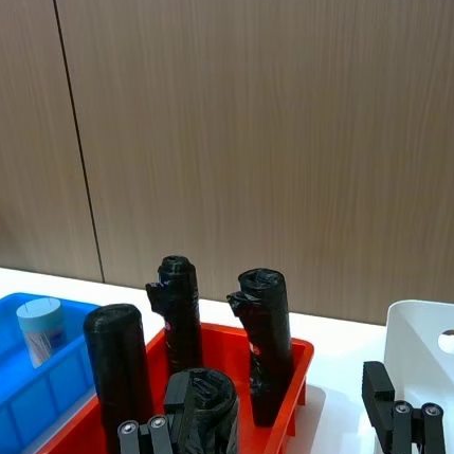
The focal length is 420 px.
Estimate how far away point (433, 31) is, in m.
0.469
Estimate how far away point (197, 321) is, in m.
0.452
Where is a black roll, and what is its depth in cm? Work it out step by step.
Position in the image: (113, 328)
Opposite edges: (98, 393), (149, 386)
Size in pixels = √((149 − 98)² + (393 − 386)²) = 51 px
True size ≈ 4.1 cm
Depth = focal length × true size / size in pixels = 420 × 4.1 / 51 = 33.8 cm
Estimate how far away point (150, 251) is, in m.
0.700
